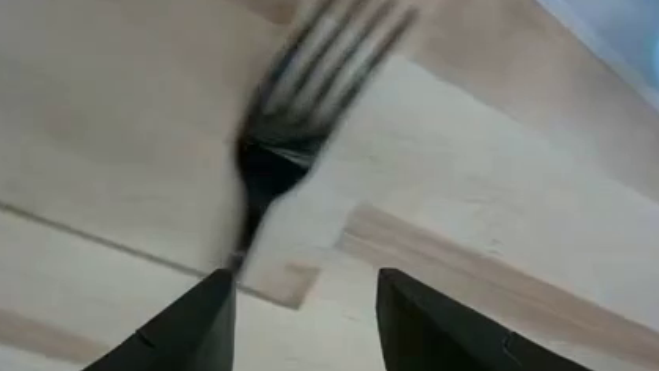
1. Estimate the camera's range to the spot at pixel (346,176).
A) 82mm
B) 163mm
B) 163mm
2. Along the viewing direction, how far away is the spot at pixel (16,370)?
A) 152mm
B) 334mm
A) 152mm
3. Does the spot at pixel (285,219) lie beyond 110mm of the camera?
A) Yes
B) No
A) Yes
